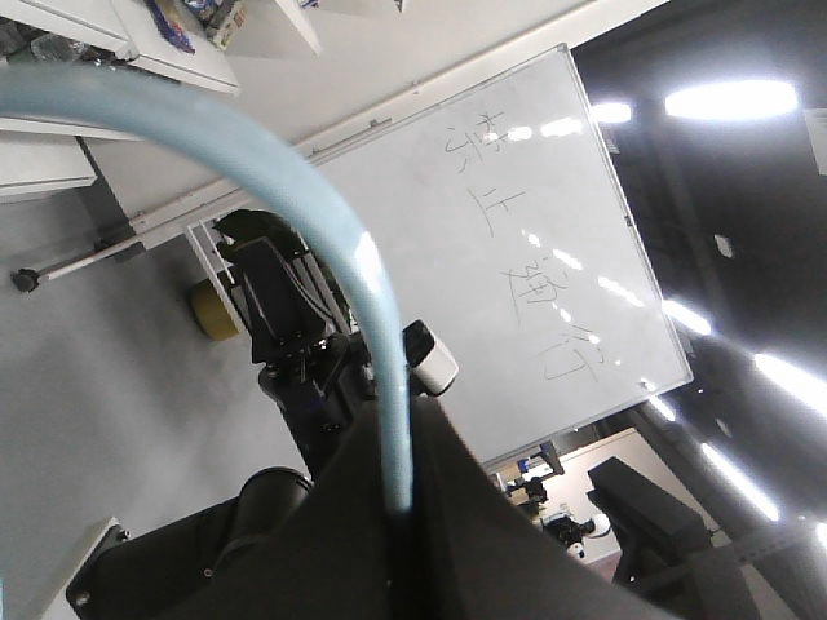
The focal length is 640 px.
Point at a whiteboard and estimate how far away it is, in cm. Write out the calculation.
Location: (489, 200)
Edge pixels: (441, 103), (590, 420)
Span in pixels = √((590 − 441)² + (420 − 103)²) = 350 px
Actual span ≈ 112.2 cm
Depth = focal length × actual span ÷ span in pixels = 640 × 112.2 ÷ 350 = 205.2 cm
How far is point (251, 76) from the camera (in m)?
2.173
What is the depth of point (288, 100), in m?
2.191
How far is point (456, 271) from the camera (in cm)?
199.8
